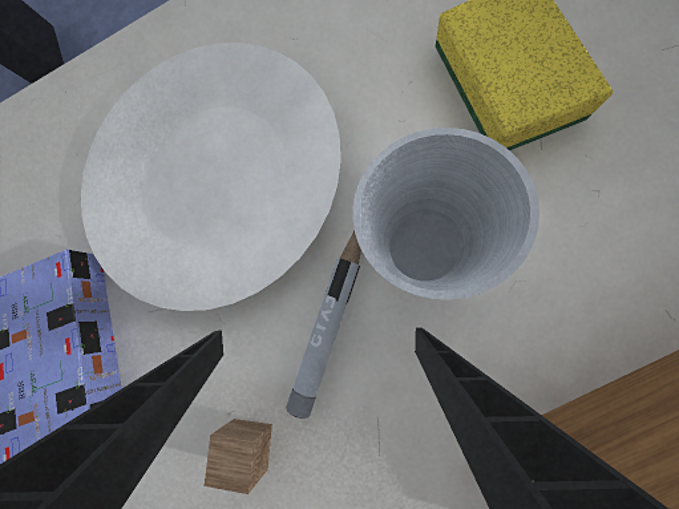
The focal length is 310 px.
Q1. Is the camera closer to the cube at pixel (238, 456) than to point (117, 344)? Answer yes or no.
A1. yes

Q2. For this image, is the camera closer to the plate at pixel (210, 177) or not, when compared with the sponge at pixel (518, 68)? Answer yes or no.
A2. no

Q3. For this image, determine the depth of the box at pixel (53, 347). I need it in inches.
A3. 7.8 in.

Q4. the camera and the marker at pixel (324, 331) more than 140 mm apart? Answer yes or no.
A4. yes

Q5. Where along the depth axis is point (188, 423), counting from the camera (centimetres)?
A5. It's about 20.2 cm away.

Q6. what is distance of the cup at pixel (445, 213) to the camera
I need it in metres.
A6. Looks like 0.181 m.

